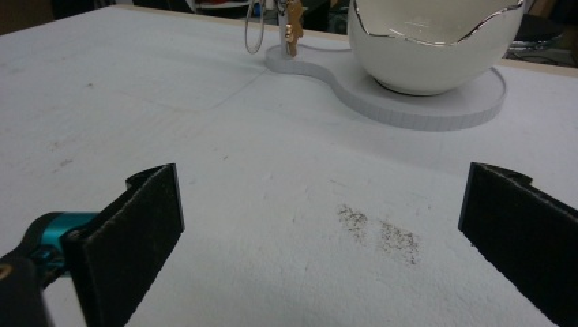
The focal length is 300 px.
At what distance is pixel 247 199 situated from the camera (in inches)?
7.85

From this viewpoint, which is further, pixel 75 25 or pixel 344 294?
pixel 75 25

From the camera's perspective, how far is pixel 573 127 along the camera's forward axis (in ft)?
0.824

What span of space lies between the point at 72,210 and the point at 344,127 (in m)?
0.213

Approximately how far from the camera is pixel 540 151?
0.749ft

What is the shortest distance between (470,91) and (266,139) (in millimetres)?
196

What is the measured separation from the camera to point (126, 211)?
2.60 inches

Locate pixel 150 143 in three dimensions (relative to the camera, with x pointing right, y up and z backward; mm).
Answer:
(-116, 17, -249)

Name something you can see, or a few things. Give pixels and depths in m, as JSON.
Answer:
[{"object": "bowl", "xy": [430, 47], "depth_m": 0.216}]

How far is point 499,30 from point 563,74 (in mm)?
188

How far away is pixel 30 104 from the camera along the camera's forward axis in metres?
0.307

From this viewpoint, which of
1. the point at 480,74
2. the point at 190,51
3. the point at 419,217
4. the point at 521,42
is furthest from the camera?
the point at 521,42

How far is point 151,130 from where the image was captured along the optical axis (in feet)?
0.865

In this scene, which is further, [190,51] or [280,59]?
[190,51]

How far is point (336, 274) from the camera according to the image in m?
0.158

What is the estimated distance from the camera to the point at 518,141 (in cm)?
23.9

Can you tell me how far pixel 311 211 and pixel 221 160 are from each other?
85 millimetres

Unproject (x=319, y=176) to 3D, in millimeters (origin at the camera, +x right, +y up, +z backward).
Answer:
(23, -9, -215)
